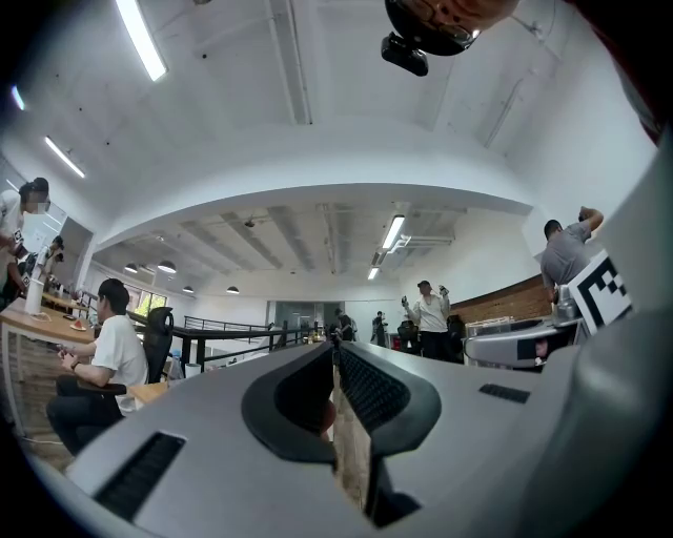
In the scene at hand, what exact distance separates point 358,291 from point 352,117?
5.370 metres

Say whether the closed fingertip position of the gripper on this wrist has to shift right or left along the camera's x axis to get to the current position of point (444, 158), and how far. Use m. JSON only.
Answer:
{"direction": "right", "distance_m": 1.125}

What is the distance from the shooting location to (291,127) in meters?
1.645

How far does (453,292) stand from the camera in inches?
123.61

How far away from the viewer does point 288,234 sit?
14.047 feet

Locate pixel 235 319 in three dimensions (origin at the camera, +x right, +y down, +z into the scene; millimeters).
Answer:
(-4013, 2241, 5618)

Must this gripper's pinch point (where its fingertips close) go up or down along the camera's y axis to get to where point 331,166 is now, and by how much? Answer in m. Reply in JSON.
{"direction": "up", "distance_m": 0.902}

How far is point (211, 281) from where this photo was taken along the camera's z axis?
6.058m

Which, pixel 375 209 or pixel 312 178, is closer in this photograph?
pixel 312 178

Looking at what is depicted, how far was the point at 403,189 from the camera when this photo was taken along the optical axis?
3.848 feet

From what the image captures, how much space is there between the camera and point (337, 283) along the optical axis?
20.330 feet

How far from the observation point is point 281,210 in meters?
3.410

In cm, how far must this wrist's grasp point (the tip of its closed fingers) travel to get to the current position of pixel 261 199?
145.6

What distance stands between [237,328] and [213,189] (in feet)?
19.818

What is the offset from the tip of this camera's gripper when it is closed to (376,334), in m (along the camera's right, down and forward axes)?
(1.529, 2.498, 5.281)

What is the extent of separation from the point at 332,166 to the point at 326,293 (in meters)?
5.205

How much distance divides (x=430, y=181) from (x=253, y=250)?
564.3 cm

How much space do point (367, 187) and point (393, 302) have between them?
17.880ft

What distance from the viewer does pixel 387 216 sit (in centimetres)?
343.7

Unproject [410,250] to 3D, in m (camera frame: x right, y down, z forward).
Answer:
(2.258, -0.417, 4.450)

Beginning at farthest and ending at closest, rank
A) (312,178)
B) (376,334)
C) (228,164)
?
(376,334) → (228,164) → (312,178)

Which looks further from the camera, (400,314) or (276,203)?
(400,314)

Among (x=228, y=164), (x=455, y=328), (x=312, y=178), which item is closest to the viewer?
(x=312, y=178)

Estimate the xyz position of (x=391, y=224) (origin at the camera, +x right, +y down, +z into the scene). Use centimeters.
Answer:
(107.8, -76.3, 285.8)

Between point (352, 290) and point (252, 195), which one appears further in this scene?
point (352, 290)

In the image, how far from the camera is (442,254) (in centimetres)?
357.7

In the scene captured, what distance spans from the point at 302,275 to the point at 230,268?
329.8 centimetres
